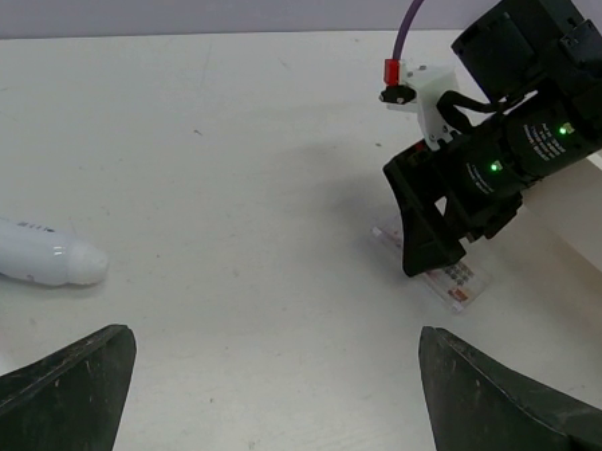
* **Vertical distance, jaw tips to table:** 25.6 cm
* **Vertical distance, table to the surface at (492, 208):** 10.4 cm
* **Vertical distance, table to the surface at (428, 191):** 9.9 cm
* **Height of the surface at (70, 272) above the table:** 2.7 cm
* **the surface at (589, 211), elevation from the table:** 11.2 cm
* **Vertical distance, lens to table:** 38.8 cm
